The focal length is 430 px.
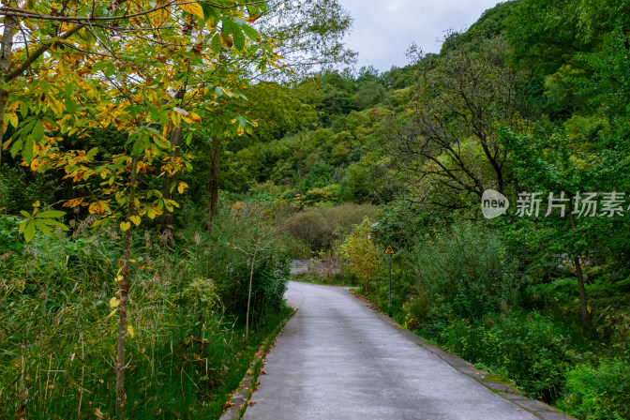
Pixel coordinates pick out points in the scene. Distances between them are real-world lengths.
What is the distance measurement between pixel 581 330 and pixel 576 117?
14362 millimetres

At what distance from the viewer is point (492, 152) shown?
1472cm

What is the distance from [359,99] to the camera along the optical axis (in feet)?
178

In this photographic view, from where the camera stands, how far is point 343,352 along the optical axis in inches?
330

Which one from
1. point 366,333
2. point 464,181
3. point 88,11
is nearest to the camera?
point 88,11

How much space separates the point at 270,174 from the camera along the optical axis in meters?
47.9

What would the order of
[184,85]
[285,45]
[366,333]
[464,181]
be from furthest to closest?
[464,181]
[285,45]
[366,333]
[184,85]

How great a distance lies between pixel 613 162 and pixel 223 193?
15781mm

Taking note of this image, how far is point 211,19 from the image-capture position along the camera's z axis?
194cm

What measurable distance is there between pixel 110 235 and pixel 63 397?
4290mm

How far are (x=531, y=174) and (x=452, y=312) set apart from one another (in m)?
3.67

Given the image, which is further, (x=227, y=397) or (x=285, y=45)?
(x=285, y=45)

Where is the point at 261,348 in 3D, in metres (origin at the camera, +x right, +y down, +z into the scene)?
(-1.07, 2.76, 8.55)

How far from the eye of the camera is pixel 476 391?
5.93m

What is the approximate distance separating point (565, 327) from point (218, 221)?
25.7 ft

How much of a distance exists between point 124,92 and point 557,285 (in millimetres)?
10997

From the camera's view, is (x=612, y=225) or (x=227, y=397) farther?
(x=612, y=225)

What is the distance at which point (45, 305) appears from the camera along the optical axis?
4438mm

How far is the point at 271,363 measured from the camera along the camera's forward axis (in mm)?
7436

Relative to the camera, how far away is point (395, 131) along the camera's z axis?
46.6 ft

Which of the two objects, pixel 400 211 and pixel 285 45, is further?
pixel 400 211

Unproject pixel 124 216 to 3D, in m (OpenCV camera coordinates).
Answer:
(-1.74, 0.05, 3.89)

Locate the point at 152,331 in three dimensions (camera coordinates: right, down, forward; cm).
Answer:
(-194, 145, 511)
